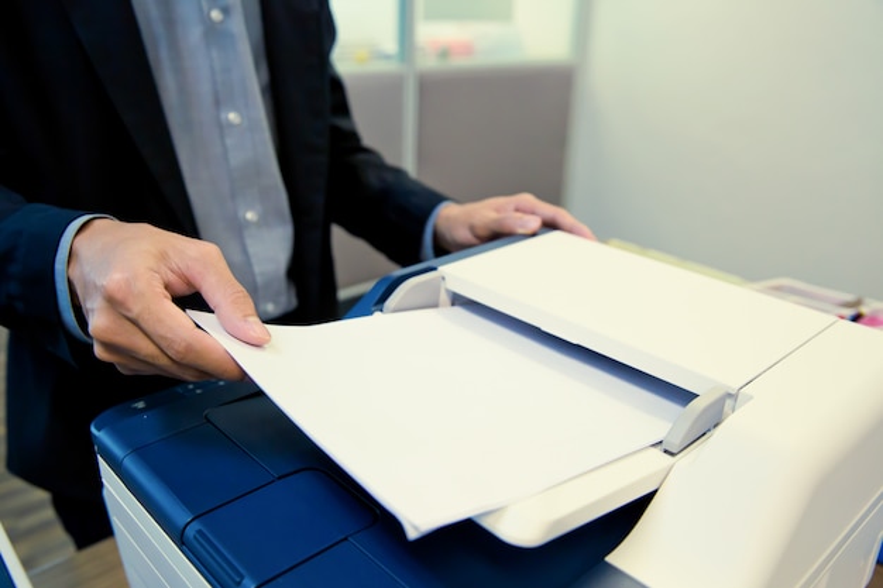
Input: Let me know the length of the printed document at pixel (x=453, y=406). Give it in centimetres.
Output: The actual length of the printed document at pixel (x=453, y=406) is close to 30.7 centimetres.
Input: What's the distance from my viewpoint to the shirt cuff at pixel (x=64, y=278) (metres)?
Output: The range from the camera to the shirt cuff at pixel (x=64, y=278) is 0.657 metres.
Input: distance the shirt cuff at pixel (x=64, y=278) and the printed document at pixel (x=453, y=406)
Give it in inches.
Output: The Euclidean distance from the shirt cuff at pixel (x=64, y=278) to the printed document at pixel (x=453, y=406) measures 11.7 inches.
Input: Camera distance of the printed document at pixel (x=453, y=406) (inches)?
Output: From the viewpoint of this photo, the printed document at pixel (x=453, y=406) is 22.9 inches away.
